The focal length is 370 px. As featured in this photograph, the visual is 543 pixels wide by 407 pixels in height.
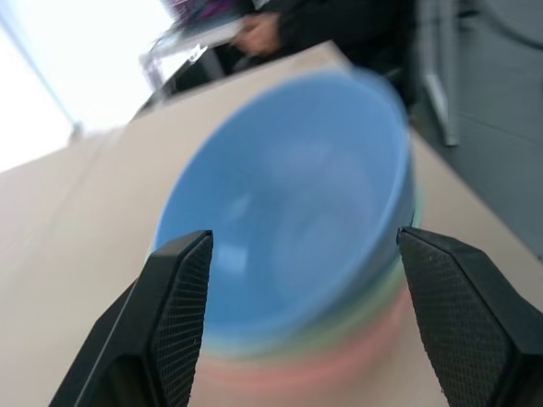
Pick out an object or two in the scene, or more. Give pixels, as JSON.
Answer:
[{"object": "green bowl", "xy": [346, 323]}, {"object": "pink bowl", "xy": [291, 368]}]

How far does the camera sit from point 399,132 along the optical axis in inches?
5.89

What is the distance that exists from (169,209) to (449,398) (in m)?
0.160

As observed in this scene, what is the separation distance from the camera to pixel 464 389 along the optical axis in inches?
2.68

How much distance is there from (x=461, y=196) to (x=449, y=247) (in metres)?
0.173

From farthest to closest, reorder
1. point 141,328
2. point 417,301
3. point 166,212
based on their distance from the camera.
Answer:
point 166,212, point 417,301, point 141,328

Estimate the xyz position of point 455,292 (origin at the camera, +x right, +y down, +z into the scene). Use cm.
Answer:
(3.6, 1.7, 7.1)

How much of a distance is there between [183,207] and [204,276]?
11.8cm

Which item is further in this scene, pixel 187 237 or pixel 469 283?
pixel 187 237

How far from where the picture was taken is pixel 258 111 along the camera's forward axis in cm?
21.3

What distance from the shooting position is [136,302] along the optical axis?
0.066m

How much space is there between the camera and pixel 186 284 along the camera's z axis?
7.5 centimetres

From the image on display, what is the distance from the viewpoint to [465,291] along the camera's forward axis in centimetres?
6.7

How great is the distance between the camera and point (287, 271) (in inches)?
7.64

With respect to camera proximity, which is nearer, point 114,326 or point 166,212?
point 114,326

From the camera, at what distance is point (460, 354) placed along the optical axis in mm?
69

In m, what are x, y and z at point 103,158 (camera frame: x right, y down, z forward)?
(-0.218, -0.059, 0.475)
